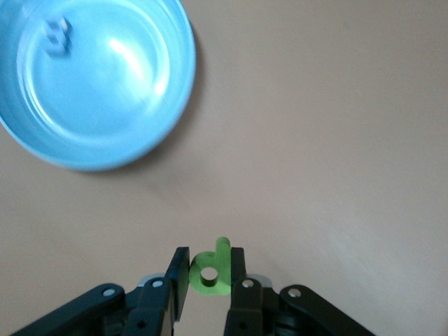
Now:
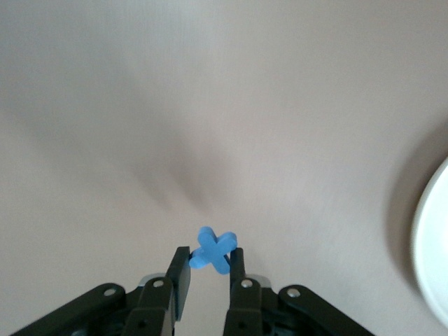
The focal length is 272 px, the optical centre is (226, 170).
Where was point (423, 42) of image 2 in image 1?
[436, 243]
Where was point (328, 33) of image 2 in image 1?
[359, 251]
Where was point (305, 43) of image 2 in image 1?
[343, 261]
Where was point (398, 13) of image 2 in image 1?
[410, 227]
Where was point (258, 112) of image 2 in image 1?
hidden
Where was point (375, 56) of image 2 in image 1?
[401, 260]
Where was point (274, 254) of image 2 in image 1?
out of view
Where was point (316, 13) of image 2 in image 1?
[346, 239]
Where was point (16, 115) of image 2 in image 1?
out of view
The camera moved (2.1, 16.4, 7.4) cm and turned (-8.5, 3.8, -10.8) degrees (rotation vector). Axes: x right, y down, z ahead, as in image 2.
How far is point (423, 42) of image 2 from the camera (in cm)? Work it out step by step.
Match in image 1: (436, 243)
Lens distortion: small
Corrected for the turn = (436, 243) rotated by (8.5, -3.8, 10.8) degrees = (390, 232)
Shift in y = 232 - 42 = 190 px
Pixels from centre = 232 - 170 = 62 px
Depth = (focal length * move down - pixels from centre * move ahead) / shift = (272 * 16.4 - 62 * 7.4) / 190 = (4460.8 - 458.8) / 190 = 4002 / 190 = 21.1 cm
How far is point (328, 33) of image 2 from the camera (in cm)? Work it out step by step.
Match in image 1: (359, 251)
Lens distortion: small
Corrected for the turn = (359, 251) rotated by (8.5, -3.8, 10.8) degrees = (320, 227)
Shift in y = 227 - 33 = 194 px
Pixels from centre = 227 - 170 = 57 px
Depth = (focal length * move down - pixels from centre * move ahead) / shift = (272 * 16.4 - 57 * 7.4) / 194 = (4460.8 - 421.8) / 194 = 4039 / 194 = 20.8 cm
